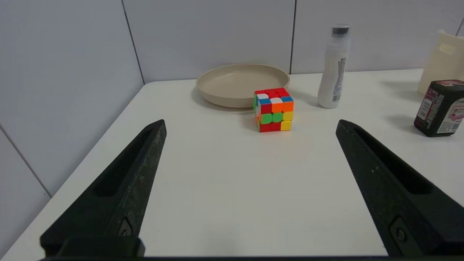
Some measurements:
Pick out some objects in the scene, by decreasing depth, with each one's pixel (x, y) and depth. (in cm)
1. beige round plate: [235, 85]; 57.6 cm
2. white plastic bottle: [329, 92]; 44.7 cm
3. beige plastic container: [446, 61]; 42.3 cm
4. colorful rubik's cube: [273, 108]; 38.2 cm
5. black box: [440, 112]; 34.2 cm

